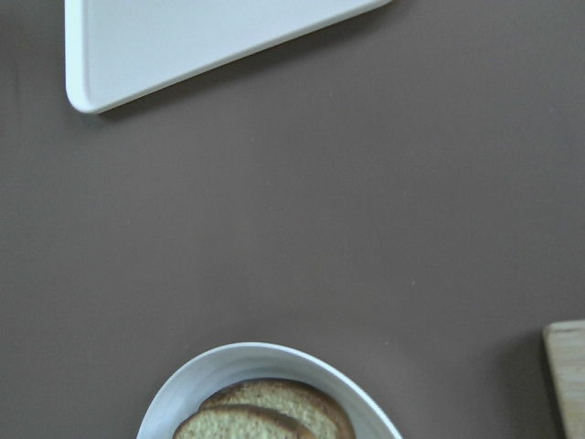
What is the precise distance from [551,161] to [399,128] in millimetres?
80

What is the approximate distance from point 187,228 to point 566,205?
9.36 inches

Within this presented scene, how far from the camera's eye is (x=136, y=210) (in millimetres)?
339

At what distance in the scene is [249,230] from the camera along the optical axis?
289mm

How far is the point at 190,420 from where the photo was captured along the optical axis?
24.9cm

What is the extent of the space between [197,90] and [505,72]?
0.690ft

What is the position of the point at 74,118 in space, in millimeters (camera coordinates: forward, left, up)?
(385, 200, 91)

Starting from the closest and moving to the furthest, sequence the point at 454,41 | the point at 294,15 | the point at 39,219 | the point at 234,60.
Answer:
1. the point at 454,41
2. the point at 294,15
3. the point at 234,60
4. the point at 39,219

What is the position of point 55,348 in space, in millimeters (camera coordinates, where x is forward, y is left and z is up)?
(368, 208, -114)

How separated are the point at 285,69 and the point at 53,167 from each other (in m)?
0.247

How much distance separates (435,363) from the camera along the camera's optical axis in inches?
8.97

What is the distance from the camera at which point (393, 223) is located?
24.5cm

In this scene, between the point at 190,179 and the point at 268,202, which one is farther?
the point at 190,179

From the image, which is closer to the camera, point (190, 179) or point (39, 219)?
point (190, 179)

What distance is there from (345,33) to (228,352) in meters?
0.214

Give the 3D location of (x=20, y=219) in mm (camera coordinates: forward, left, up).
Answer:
(408, 264, -1)

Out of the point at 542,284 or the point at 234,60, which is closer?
the point at 542,284

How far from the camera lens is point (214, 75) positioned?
315 millimetres

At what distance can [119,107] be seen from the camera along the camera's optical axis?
35.9 cm

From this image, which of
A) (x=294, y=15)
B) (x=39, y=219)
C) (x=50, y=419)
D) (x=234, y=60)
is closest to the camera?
(x=294, y=15)

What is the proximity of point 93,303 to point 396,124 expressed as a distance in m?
0.279

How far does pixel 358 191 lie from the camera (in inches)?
10.09

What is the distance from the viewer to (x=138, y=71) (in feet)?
1.137
